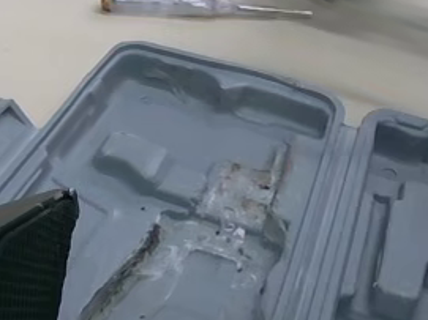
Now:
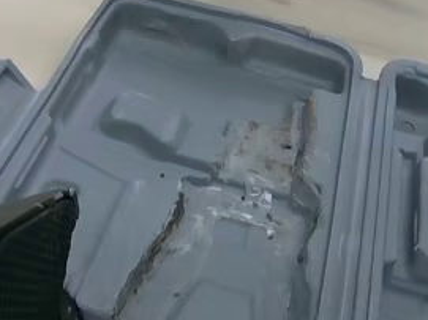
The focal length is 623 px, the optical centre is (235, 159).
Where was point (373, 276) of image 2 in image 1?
[325, 307]
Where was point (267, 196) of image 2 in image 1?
[241, 231]
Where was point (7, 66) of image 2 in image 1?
[9, 105]
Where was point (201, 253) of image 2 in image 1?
[171, 280]
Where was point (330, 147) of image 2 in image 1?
[305, 188]
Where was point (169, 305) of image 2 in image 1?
out of view
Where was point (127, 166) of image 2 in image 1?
[111, 198]
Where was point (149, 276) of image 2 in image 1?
[117, 298]
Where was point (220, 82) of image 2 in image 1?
[209, 127]
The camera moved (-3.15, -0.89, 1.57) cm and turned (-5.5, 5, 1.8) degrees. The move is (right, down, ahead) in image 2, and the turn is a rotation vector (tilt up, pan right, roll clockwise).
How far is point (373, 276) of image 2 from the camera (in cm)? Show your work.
Match in image 1: (325, 307)
Lens distortion: small
Corrected for the turn = (325, 307) rotated by (5.5, -5, -1.8) degrees = (272, 242)
Shift in x = 272 - 373 = -101 px
Pixels from centre = 272 - 235 = 37 px
Depth = (focal length * move right - pixels from centre * move ahead) / shift = (623 * (-3.15) - 37 * 1.57) / (-101) = (-1962.45 - 58.09) / (-101) = -2020.54 / (-101) = 20.0 cm
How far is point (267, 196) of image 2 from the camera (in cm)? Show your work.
Match in image 1: (241, 231)
Lens distortion: small
Corrected for the turn = (241, 231) rotated by (5.5, -5, -1.8) degrees = (188, 172)
Shift in x = 188 - 267 = -79 px
Pixels from centre = 188 - 235 = -47 px
Depth = (focal length * move right - pixels from centre * move ahead) / shift = (623 * (-3.15) - (-47) * 1.57) / (-79) = (-1962.45 - (-73.79)) / (-79) = -1888.66 / (-79) = 23.9 cm
